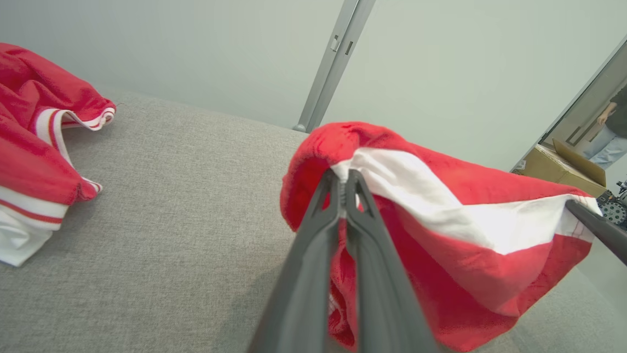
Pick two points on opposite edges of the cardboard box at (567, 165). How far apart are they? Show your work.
Physical size: about 32.2 cm
Edge pixels: (528, 154), (605, 177)
Apparent size = sqrt((605 - 528)^2 + (177 - 154)^2) = 80 px
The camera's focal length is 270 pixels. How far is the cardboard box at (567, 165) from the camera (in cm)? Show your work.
Depth = focal length * physical size / apparent size = 270 * 32.2 / 80 = 108.7 cm
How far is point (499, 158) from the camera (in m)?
1.086
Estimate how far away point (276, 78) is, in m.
0.623
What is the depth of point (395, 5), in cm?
62.6
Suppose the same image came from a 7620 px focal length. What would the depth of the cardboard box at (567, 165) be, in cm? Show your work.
Depth = focal length * physical size / apparent size = 7620 * 32.2 / 80 = 3067.1 cm
